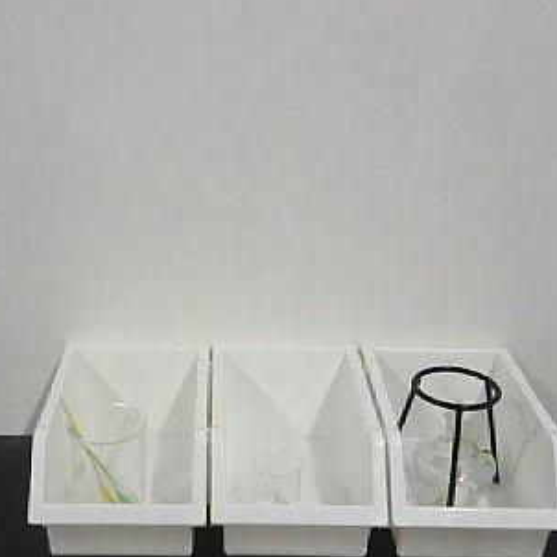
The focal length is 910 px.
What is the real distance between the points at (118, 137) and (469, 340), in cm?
42.3
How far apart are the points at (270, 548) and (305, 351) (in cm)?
23.6
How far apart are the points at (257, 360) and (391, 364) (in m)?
0.14
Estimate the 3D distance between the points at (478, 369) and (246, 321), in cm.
25.3
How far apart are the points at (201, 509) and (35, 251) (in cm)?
33.0
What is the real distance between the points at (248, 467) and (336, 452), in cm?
9.8
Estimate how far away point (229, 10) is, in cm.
84.1
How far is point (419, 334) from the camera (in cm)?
96.6
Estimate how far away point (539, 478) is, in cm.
83.3
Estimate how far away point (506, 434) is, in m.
0.93
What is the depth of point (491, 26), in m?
0.85
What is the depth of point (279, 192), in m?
0.91
